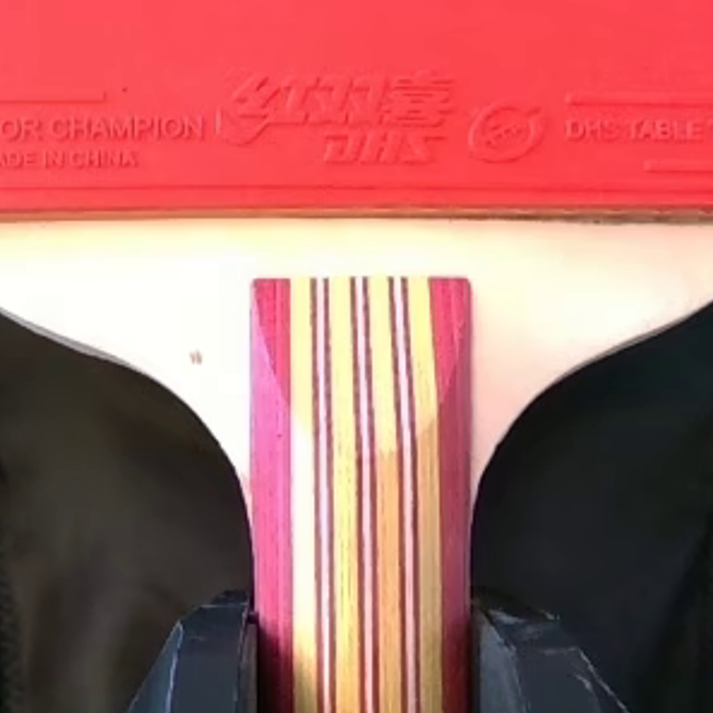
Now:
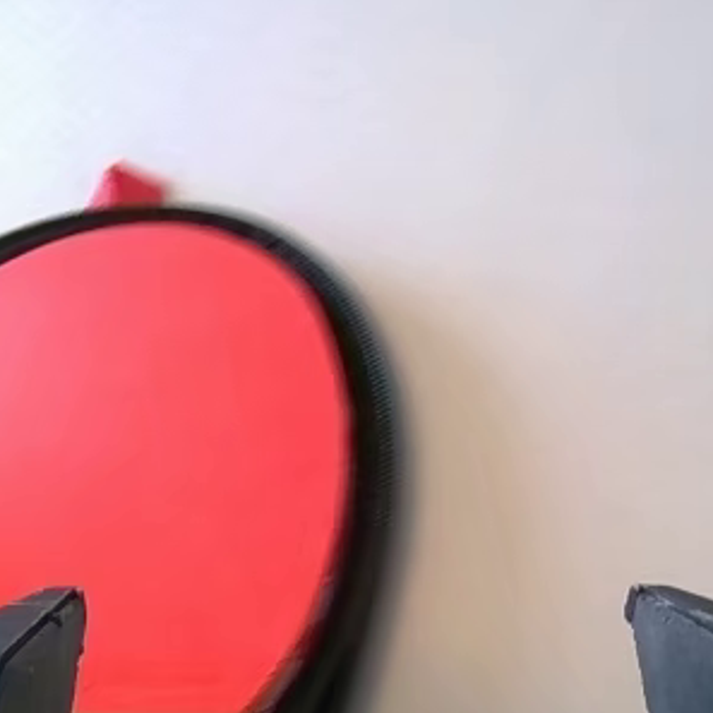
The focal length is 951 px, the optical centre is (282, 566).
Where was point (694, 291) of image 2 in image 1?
out of view
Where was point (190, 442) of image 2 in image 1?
out of view
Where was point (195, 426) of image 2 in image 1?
out of view
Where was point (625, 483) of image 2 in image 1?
out of view
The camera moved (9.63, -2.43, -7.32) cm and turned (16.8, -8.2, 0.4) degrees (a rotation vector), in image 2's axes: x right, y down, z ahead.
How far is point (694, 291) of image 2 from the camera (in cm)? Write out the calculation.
In image 1: out of view, so can't triangulate
Depth ≈ 23.6 cm
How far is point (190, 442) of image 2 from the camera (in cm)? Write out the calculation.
In image 1: out of view, so can't triangulate
Depth ≈ 24.9 cm
